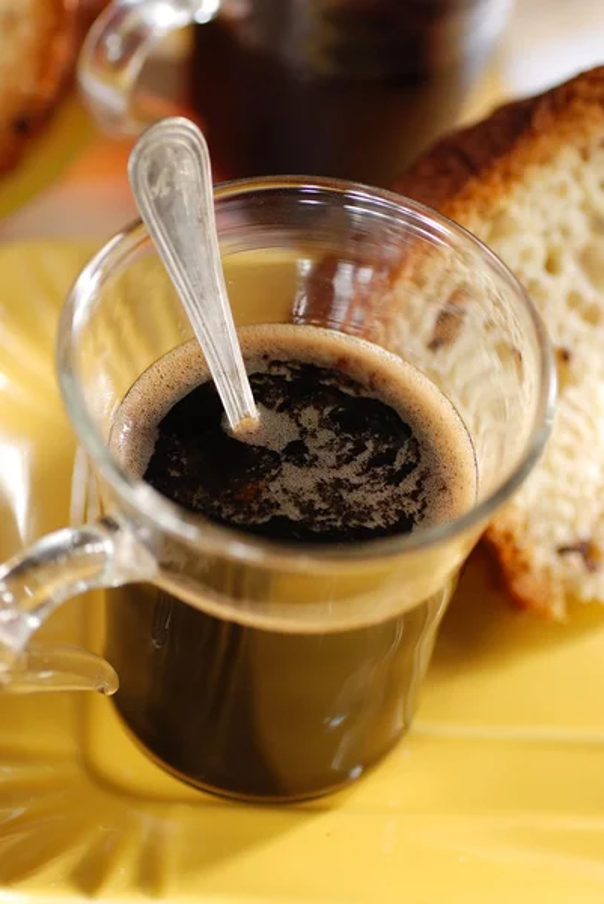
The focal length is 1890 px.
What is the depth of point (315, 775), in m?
0.271
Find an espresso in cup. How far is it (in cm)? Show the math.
Pixel: (288, 493)
Opposite edges: (238, 796), (324, 330)
Size in the image = √((324 − 238)² + (796 − 330)²) = 474 px
Actual size ≈ 6.6 cm
Depth = focal length × actual size / size in the image = 1890 × 6.6 / 474 = 26.3 cm
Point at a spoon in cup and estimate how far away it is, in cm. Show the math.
Pixel: (192, 252)
Opposite edges: (158, 122), (243, 433)
Size in the image = √((243 − 158)² + (433 − 122)²) = 322 px
Actual size ≈ 4.3 cm
Depth = focal length × actual size / size in the image = 1890 × 4.3 / 322 = 25.2 cm
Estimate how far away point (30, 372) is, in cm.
31.9
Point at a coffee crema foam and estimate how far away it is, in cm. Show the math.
Pixel: (312, 440)
Opposite edges: (116, 416), (475, 461)
Size in the image = √((475 − 116)² + (461 − 416)²) = 362 px
Actual size ≈ 5.0 cm
Depth = focal length × actual size / size in the image = 1890 × 5.0 / 362 = 26.1 cm
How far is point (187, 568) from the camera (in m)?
0.239
